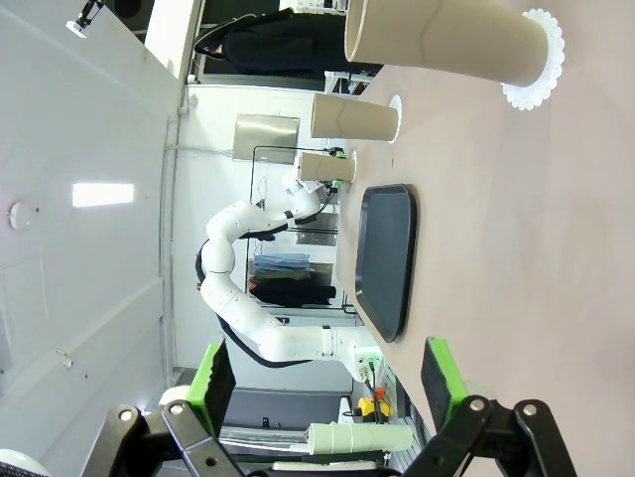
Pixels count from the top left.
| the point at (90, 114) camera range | 7 feet |
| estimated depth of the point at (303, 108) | 14 feet |
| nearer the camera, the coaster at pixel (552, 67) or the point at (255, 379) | the coaster at pixel (552, 67) |
